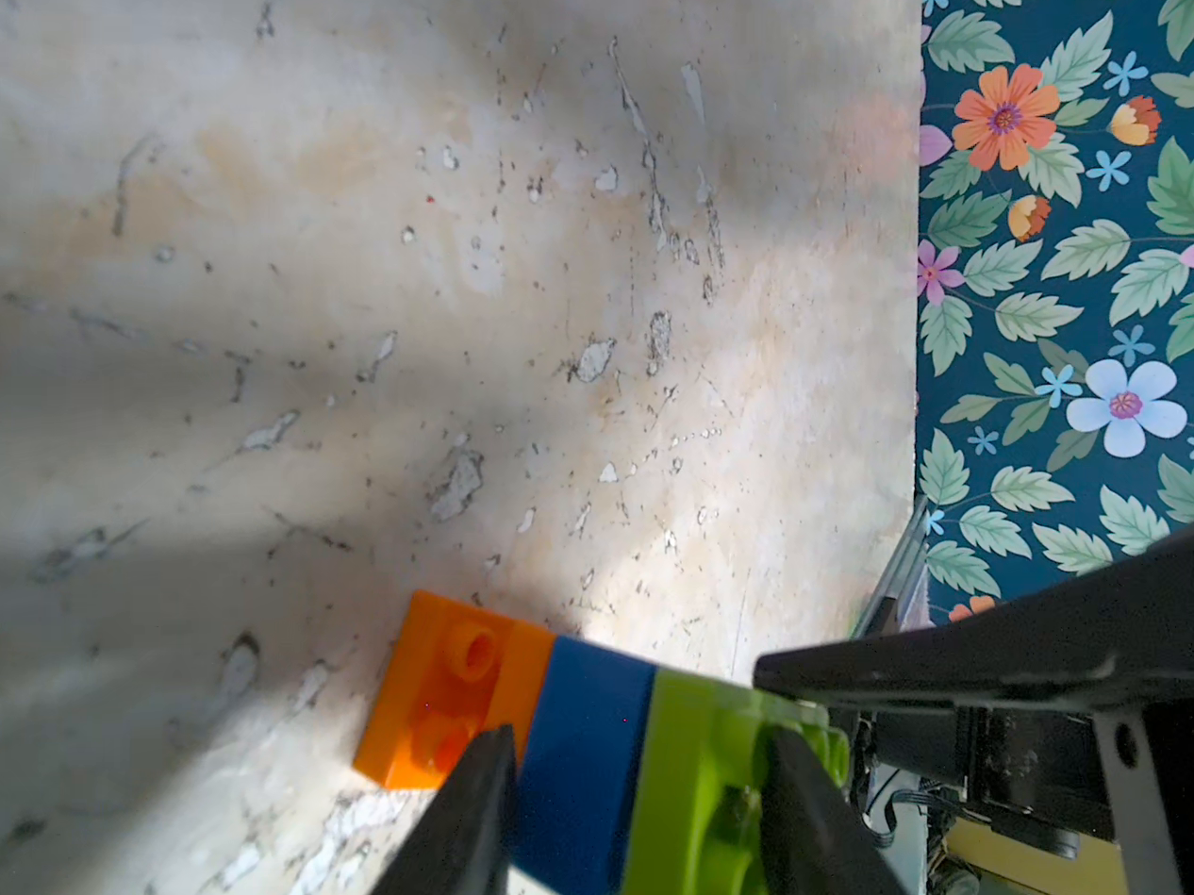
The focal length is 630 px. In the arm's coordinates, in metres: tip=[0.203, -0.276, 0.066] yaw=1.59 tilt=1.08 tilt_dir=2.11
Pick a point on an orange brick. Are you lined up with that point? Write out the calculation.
Orange brick: at (447, 696)
Going straight down, the gripper lands at: (643, 760)
Offset right in the picture ≈ -0.003 m
Offset up in the picture ≈ 0.001 m
Picture right, in the arm's axes = (cos(yaw), sin(yaw)) = (cos(1.59), sin(1.59)) = (-0.019, 1.000)
Picture up, in the arm's axes = (-sin(yaw), cos(yaw)) = (-1.000, -0.019)
Move = offset right * picture right + offset up * picture up = -0.003 * (-0.019, 1.000) + 0.001 * (-1.000, -0.019) = (-0.001, -0.003) m
New position = tip + move = (0.203, -0.276) + (-0.001, -0.003) = (0.202, -0.279) m
Distance to move = sqrt((-0.001)^2 + (-0.003)^2) = 0.003 m
Lined up (within 0.02 m)? 0.003 < 0.02, so yes
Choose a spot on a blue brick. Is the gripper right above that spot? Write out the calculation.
Blue brick: at (582, 774)
Going straight down, the gripper lands at: (643, 760)
Offset right in the picture ≈ -0.008 m
Offset up in the picture ≈ 0.000 m
Picture right, in the arm's axes = (cos(yaw), sin(yaw)) = (cos(1.59), sin(1.59)) = (-0.019, 1.000)
Picture up, in the arm's axes = (-sin(yaw), cos(yaw)) = (-1.000, -0.019)
Move = offset right * picture right + offset up * picture up = -0.008 * (-0.019, 1.000) + 0.000 * (-1.000, -0.019) = (0.000, -0.008) m
New position = tip + move = (0.203, -0.276) + (0.000, -0.008) = (0.203, -0.284) m
Distance to move = sqrt(0.000^2 + (-0.008)^2) = 0.008 m
Lined up (within 0.02 m)? 0.008 < 0.02, so yes
